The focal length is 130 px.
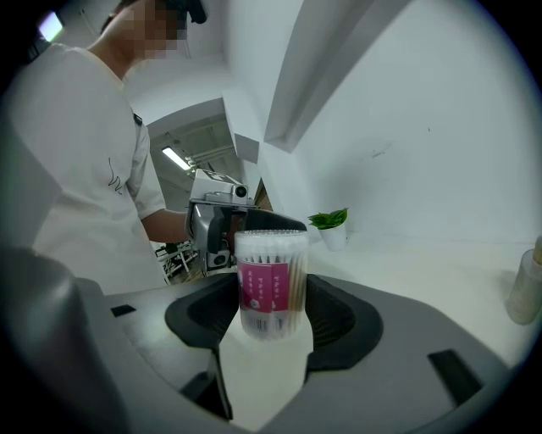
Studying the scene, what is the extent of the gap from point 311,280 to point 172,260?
18.223 ft

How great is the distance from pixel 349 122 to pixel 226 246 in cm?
55.2

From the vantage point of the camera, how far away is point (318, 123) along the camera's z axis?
0.521 meters

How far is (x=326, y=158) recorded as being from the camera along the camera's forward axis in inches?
22.36

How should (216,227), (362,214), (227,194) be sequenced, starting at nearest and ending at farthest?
(216,227), (227,194), (362,214)

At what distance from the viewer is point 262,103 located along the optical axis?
2.044 feet

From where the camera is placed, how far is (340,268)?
0.343 m

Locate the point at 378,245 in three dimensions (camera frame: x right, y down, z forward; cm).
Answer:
(35.7, 10.7, 35.0)

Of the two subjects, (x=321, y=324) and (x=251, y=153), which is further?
(x=251, y=153)

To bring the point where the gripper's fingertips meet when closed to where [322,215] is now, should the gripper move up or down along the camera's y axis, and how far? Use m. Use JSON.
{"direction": "up", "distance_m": 0.044}

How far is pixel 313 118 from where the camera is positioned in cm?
52.9

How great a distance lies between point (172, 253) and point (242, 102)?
16.492ft

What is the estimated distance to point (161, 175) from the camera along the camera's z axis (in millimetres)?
3162

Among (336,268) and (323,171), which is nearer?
(336,268)

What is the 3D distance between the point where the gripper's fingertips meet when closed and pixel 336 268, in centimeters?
34.1

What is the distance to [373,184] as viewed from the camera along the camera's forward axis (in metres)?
0.382

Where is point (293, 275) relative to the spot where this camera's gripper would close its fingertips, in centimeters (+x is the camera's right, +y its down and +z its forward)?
(2.1, -1.3, -2.9)

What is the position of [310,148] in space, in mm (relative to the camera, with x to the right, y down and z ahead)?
(214, -362, 659)

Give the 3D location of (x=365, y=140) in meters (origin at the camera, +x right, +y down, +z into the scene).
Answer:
(0.317, -0.248, 0.344)

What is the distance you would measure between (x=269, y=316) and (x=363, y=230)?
57.1cm

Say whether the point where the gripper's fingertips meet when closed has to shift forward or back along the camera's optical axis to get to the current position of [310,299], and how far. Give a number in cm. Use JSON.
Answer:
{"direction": "back", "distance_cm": 2.7}

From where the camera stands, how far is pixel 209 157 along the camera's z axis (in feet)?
10.726

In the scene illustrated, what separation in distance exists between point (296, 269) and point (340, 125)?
0.568m

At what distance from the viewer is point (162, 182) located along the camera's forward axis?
3.518 meters

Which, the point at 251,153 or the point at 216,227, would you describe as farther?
the point at 251,153

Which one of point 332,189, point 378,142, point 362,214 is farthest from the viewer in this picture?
point 332,189

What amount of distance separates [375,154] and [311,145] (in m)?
0.380
